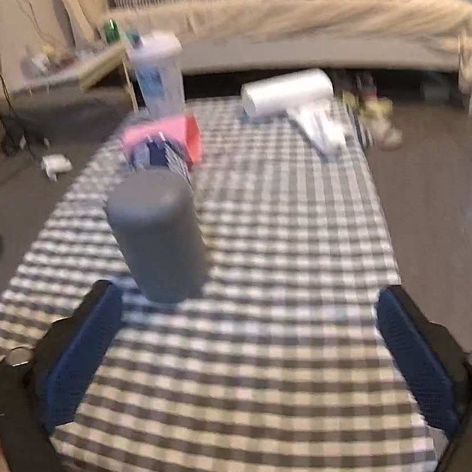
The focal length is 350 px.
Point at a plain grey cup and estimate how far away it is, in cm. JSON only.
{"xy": [152, 216], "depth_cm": 23.9}
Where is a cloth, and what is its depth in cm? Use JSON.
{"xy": [262, 390], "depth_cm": 22.0}
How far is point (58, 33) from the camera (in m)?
1.498
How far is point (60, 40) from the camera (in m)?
1.530
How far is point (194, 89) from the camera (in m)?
1.975
